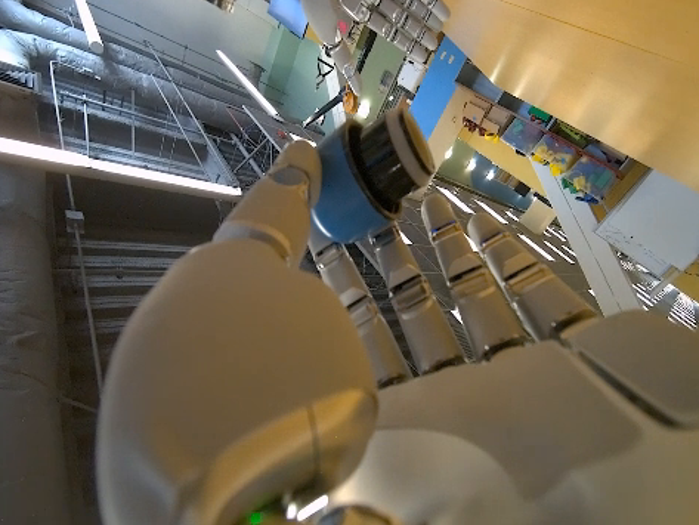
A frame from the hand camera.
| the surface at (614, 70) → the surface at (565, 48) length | 103 millimetres |
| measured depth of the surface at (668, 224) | 3179 millimetres |
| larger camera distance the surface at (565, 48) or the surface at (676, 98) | The surface at (565, 48) |
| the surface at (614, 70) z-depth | 630 millimetres |
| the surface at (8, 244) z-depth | 2057 millimetres |
